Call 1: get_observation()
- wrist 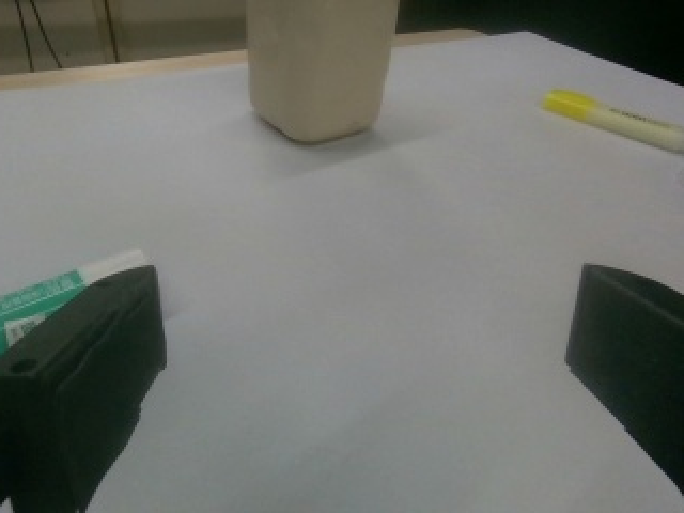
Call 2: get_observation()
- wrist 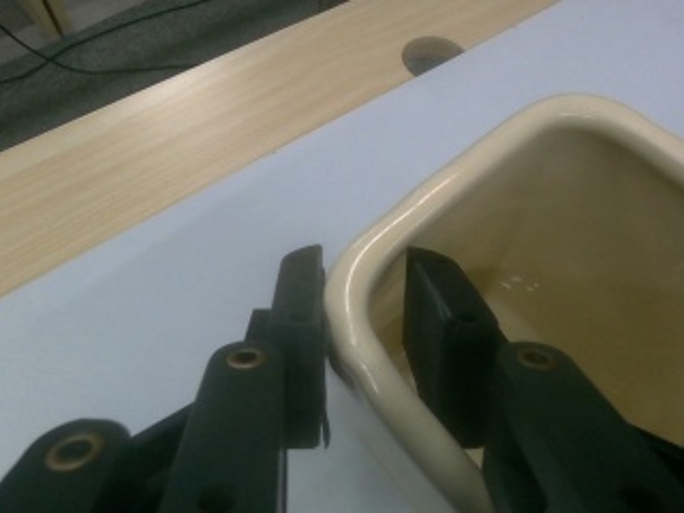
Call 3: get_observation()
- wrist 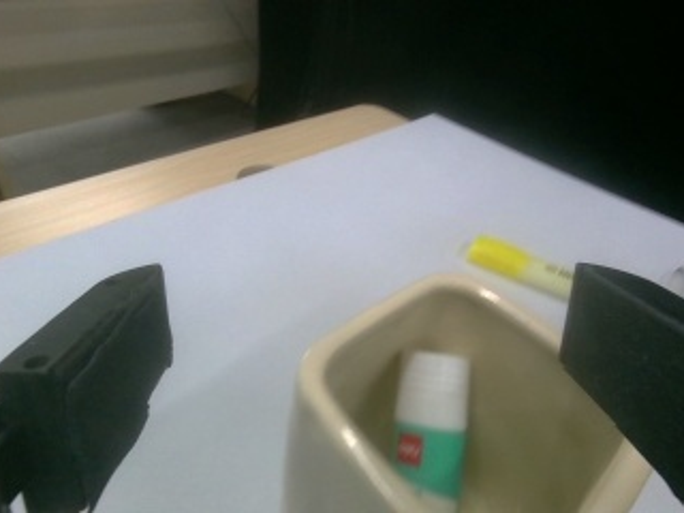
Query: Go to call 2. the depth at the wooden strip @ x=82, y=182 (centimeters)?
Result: 25.2
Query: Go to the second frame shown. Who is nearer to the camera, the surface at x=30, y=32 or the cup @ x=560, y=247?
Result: cup @ x=560, y=247
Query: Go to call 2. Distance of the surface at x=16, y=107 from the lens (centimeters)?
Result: 108.3
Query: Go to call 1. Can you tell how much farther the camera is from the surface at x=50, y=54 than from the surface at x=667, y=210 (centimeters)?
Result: 92.8
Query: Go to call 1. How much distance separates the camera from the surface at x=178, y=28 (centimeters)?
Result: 142.5
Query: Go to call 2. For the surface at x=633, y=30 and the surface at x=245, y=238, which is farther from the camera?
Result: surface at x=633, y=30
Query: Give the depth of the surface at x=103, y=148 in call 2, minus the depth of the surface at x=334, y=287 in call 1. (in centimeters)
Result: 3.9
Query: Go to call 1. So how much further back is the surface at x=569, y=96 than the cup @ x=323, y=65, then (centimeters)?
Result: 13.4
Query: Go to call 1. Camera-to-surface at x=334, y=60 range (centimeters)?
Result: 29.1
